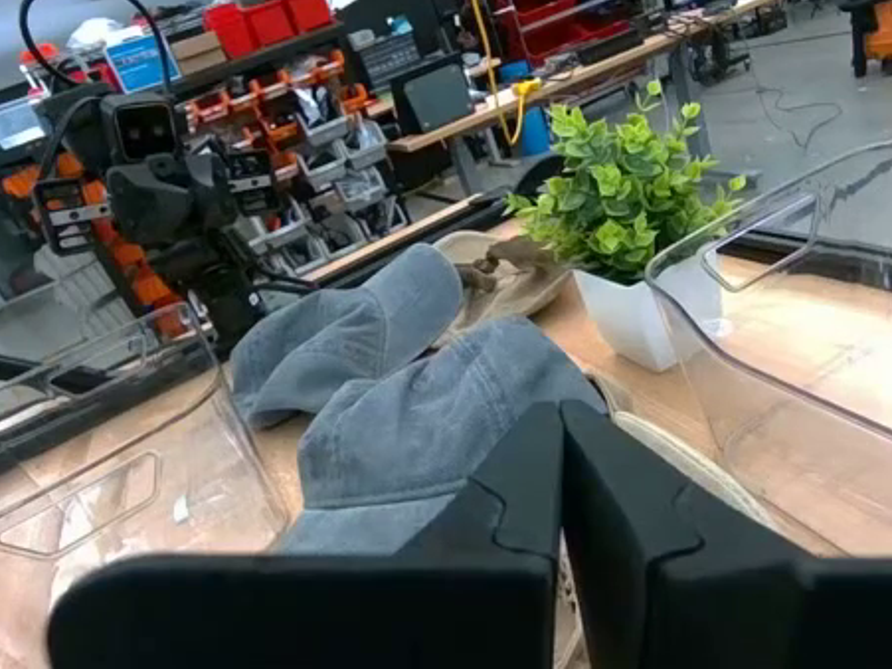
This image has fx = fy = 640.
Would pulling the hat at x=353, y=333 toward the small plant at x=620, y=206 mean dragging it to the left in the image?
no

Between the small plant at x=620, y=206 and the hat at x=353, y=333, which has the larger pixel column number, counting from the image's left edge: the small plant at x=620, y=206 or the hat at x=353, y=333?
the small plant

